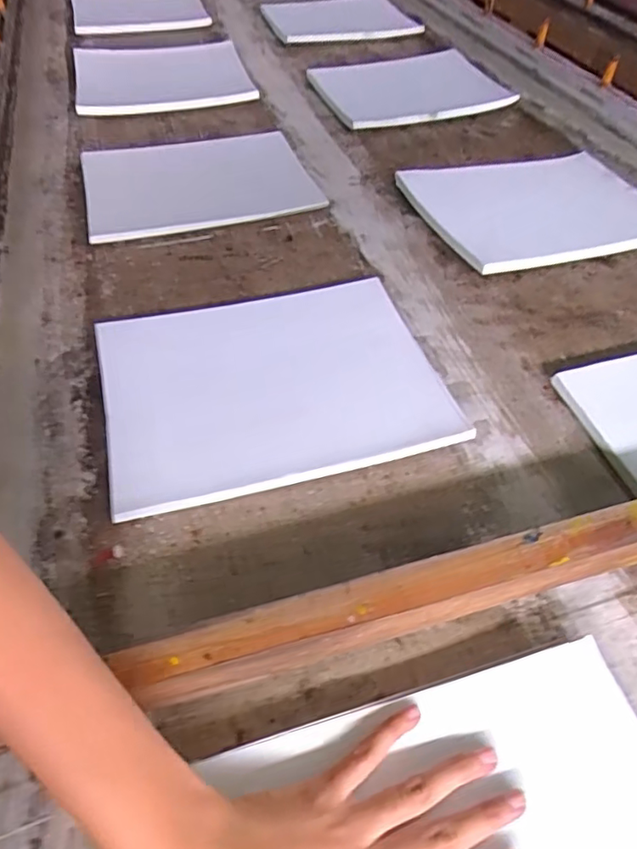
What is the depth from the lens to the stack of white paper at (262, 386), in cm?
49.2
